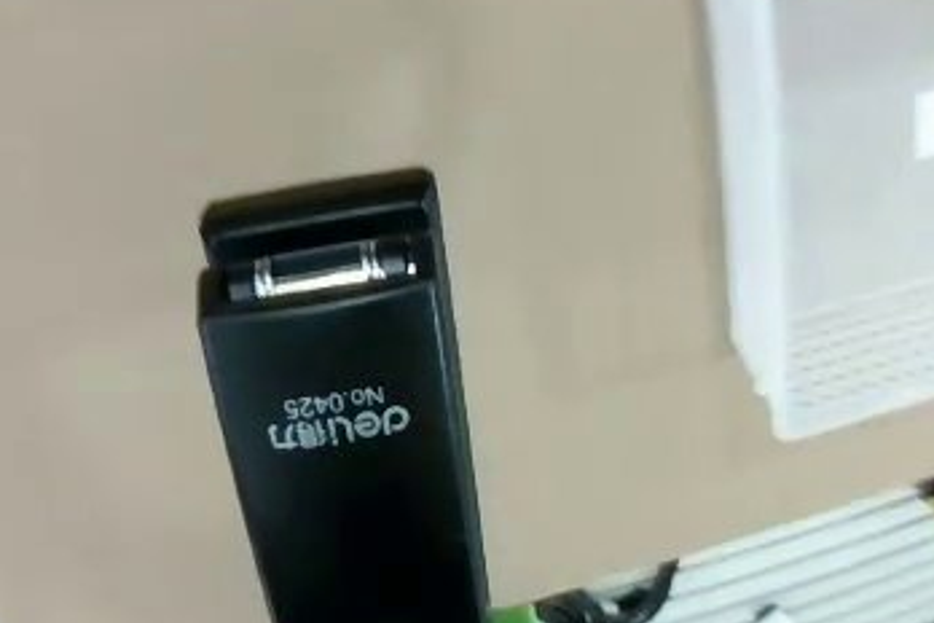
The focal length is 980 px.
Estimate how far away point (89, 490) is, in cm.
48.2
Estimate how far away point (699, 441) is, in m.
0.513
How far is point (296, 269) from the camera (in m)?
0.109
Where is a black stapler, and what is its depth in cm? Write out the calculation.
Pixel: (355, 557)
Opposite edges: (260, 568), (480, 537)
Apparent size = √((480 − 260)² + (568 − 537)²) = 222 px
Actual size ≈ 2.7 cm
Distance from the camera = focal length × actual size ÷ apparent size = 980 × 2.7 ÷ 222 = 11.9 cm
